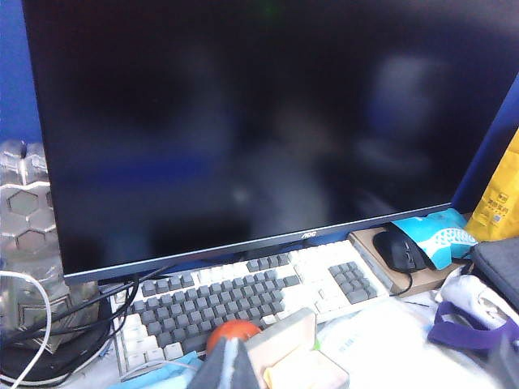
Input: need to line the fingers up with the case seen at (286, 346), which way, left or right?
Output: Right
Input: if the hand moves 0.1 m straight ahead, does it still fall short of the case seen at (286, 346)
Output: Yes
